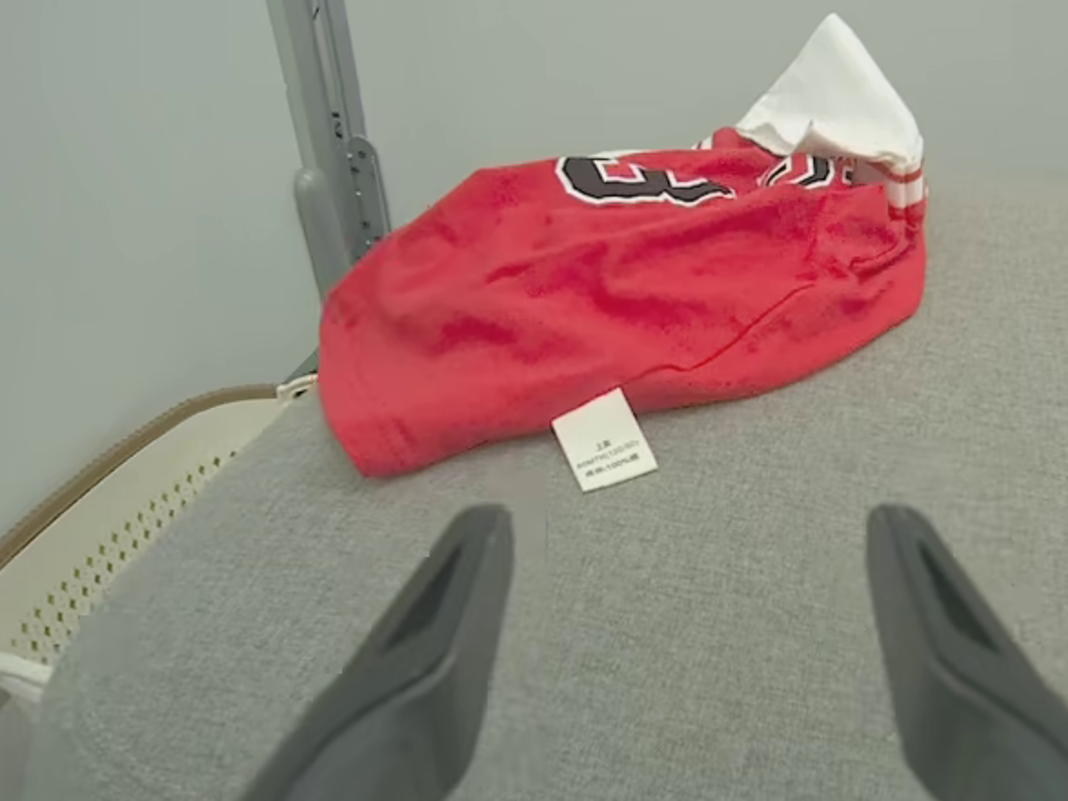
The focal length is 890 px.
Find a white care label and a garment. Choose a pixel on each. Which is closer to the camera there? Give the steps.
White care label: pixel (601, 437), depth ~ 29.6 cm
Garment: pixel (674, 273), depth ~ 33.7 cm
Depths: 29.6 < 33.7
Closer: white care label
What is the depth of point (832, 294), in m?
0.337
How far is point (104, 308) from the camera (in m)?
0.616
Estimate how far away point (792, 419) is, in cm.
31.0
